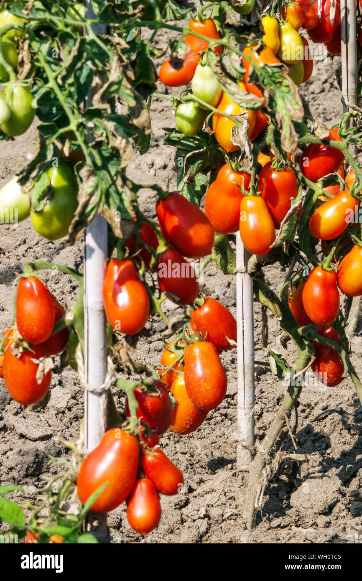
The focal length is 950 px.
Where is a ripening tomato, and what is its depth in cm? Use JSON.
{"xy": [109, 470], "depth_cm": 86.2}
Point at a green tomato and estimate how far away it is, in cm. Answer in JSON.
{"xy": [58, 203], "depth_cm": 86.2}
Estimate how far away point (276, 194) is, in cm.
109.4
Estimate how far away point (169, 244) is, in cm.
91.8
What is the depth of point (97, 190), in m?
0.81
